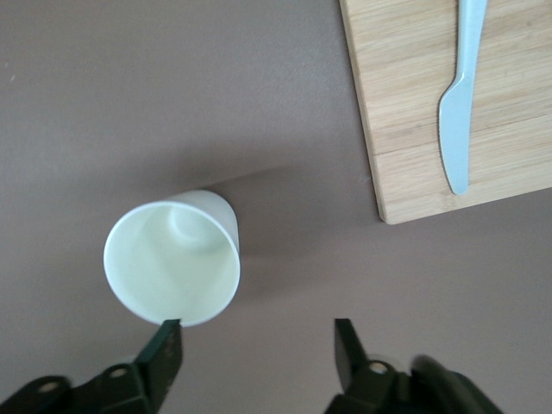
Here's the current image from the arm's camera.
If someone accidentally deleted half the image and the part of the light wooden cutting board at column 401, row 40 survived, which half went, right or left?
Left

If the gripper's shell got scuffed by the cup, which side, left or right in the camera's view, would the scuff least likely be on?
Right

